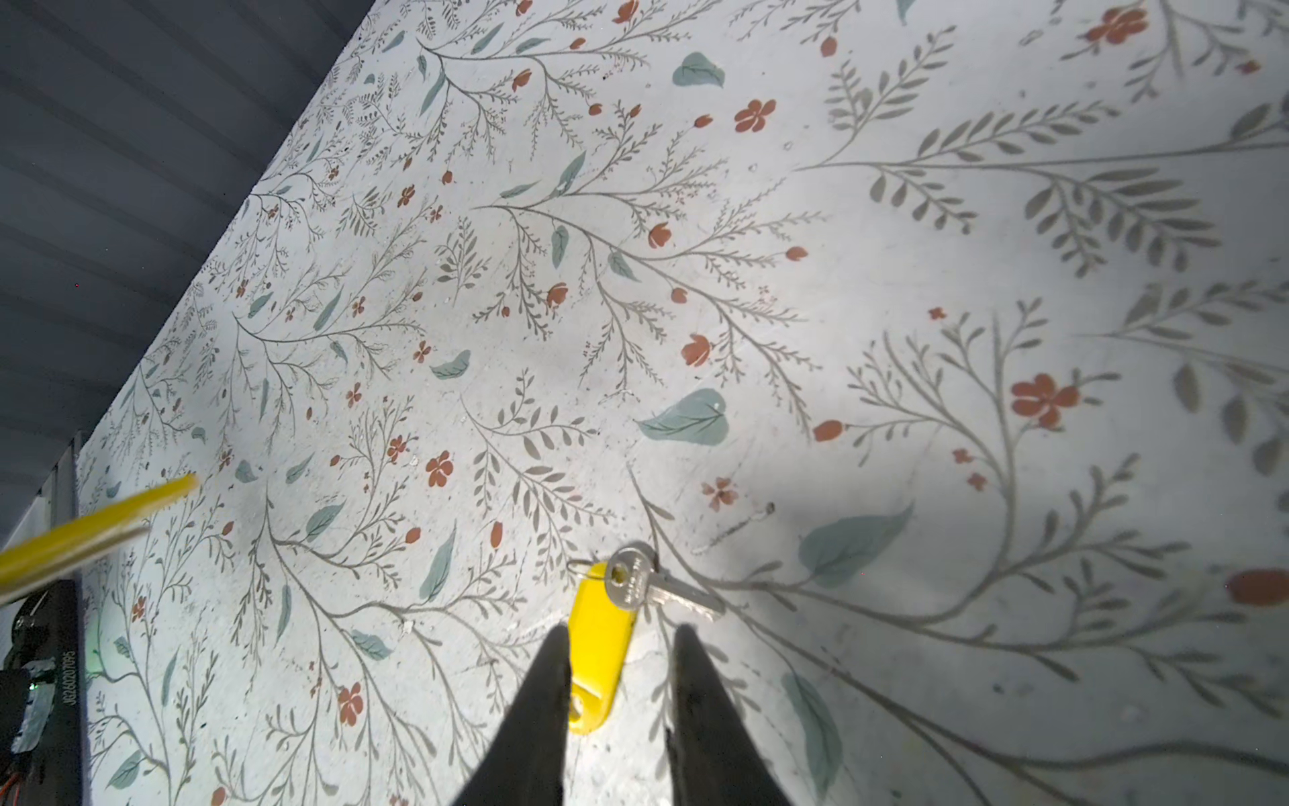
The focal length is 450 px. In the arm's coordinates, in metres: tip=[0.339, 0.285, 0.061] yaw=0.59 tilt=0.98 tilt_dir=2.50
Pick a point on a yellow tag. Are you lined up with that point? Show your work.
Yellow tag: pixel (601, 625)
Going straight down, the gripper lands at: (693, 639)
Gap right in the picture ~ -0.031 m
Gap up in the picture ~ 0.004 m
Picture right, in the arm's axes = (cos(yaw), sin(yaw)) = (cos(0.59), sin(0.59)) = (0.831, 0.556)
Picture up, in the arm's axes = (-sin(yaw), cos(yaw)) = (-0.556, 0.831)
Move = gap right * picture right + gap up * picture up = -0.031 * (0.831, 0.556) + 0.004 * (-0.556, 0.831) = (-0.028, -0.014) m
New position = tip + move = (0.339, 0.285) + (-0.028, -0.014) = (0.311, 0.271) m
Distance to move = sqrt((-0.028)**2 + (-0.014)**2) = 0.031 m
Lined up (within 0.02 m)? 0.031 >= 0.02, so no
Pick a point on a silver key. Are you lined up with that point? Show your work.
Silver key: pixel (633, 583)
Going straight down, the gripper lands at: (693, 639)
Gap right in the picture ~ -0.019 m
Gap up in the picture ~ 0.015 m
Picture right, in the arm's axes = (cos(yaw), sin(yaw)) = (cos(0.59), sin(0.59)) = (0.831, 0.556)
Picture up, in the arm's axes = (-sin(yaw), cos(yaw)) = (-0.556, 0.831)
Move = gap right * picture right + gap up * picture up = -0.019 * (0.831, 0.556) + 0.015 * (-0.556, 0.831) = (-0.024, 0.002) m
New position = tip + move = (0.339, 0.285) + (-0.024, 0.002) = (0.315, 0.287) m
Distance to move = sqrt((-0.024)**2 + 0.002**2) = 0.024 m
Lined up (within 0.02 m)? 0.024 >= 0.02, so no
